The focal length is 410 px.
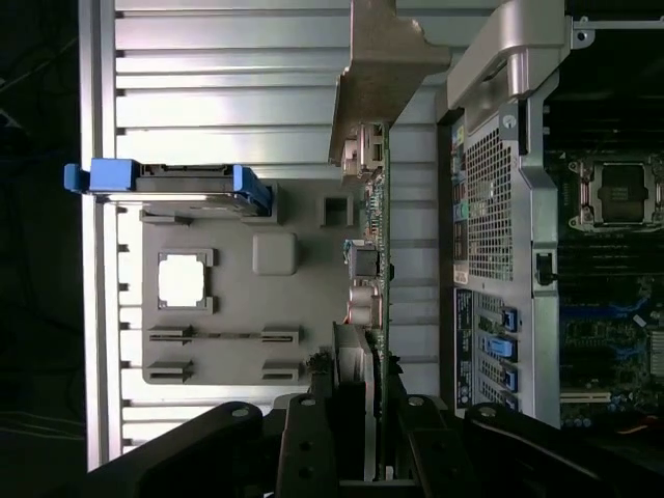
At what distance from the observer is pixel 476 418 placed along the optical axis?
0.10 metres

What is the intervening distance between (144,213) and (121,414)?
216 mm

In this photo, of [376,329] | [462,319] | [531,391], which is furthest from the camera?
[462,319]

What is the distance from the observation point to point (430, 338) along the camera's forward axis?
418mm

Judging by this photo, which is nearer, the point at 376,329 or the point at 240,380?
the point at 376,329

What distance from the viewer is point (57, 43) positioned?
48.91 inches

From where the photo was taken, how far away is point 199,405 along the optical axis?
1.376 feet

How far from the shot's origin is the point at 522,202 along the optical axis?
260 mm

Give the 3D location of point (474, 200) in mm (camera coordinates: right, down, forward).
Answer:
(122, -45, 347)

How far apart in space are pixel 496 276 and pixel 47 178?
137.6cm

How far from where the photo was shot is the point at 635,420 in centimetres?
37.7

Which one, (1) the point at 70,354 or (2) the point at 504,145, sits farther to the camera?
(1) the point at 70,354

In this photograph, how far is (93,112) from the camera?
41.5 cm

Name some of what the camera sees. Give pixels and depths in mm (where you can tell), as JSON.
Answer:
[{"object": "chip", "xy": [183, 280], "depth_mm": 395}, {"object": "tray", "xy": [311, 301], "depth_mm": 412}, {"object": "silver metal bracket", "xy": [385, 61], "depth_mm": 100}, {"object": "drive", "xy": [166, 180], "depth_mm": 261}, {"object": "gpu", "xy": [381, 259]}, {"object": "computer case", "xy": [488, 167], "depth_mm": 316}]

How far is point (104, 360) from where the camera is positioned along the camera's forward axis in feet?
1.38

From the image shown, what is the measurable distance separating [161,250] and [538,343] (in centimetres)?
33.5

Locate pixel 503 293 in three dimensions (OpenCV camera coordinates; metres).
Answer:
(0.124, 0.028, 0.291)

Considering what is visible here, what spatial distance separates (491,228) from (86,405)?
0.43 meters
